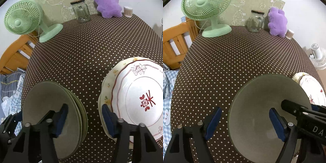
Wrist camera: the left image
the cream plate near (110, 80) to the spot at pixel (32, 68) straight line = 329 millimeters
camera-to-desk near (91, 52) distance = 233 millimeters
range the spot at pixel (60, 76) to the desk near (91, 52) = 122 millimeters
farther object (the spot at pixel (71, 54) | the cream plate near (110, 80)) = the spot at pixel (71, 54)
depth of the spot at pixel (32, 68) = 304 millimeters
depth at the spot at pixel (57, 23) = 404 millimeters
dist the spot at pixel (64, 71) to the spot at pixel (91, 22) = 302 millimeters
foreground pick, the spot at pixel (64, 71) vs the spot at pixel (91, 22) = the spot at pixel (64, 71)
